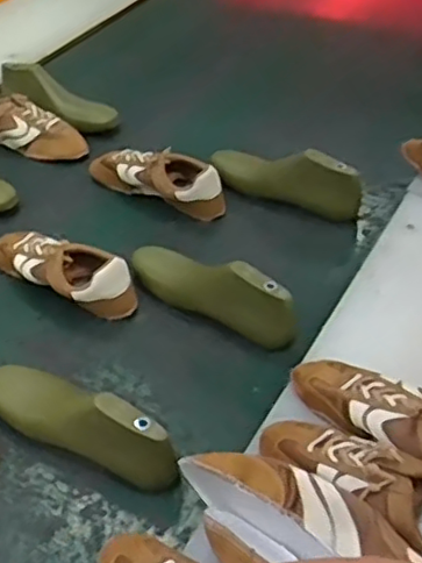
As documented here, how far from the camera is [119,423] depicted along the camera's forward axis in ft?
2.43

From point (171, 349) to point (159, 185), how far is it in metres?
0.32

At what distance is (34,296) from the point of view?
100.2cm

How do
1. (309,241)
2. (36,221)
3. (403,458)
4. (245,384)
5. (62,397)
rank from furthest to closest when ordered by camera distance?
(36,221), (309,241), (245,384), (62,397), (403,458)

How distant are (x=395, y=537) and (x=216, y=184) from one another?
0.66m

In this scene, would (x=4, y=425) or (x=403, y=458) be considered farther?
(x=4, y=425)

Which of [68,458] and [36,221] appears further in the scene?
[36,221]

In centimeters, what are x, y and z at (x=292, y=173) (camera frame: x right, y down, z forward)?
(12.7, -16.9, 115.9)

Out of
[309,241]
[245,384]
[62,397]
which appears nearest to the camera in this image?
[62,397]

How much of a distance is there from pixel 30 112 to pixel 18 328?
19.52 inches

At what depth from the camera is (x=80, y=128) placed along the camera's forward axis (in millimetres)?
1368

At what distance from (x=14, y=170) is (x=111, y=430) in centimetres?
69.9

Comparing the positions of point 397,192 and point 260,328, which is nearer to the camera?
point 260,328

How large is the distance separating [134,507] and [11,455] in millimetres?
158

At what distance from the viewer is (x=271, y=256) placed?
114.5 cm

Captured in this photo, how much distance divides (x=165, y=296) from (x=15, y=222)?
33.8cm

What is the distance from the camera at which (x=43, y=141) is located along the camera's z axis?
1.28 meters

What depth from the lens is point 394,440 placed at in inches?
28.76

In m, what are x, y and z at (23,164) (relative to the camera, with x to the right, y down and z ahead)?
(-0.340, -0.210, 1.284)

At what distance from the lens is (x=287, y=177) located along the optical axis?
1165 millimetres

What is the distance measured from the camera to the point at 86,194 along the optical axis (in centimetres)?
124.5

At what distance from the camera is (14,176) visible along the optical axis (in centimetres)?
128.4

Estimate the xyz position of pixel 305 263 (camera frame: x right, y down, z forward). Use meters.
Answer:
(0.145, -0.026, 1.125)
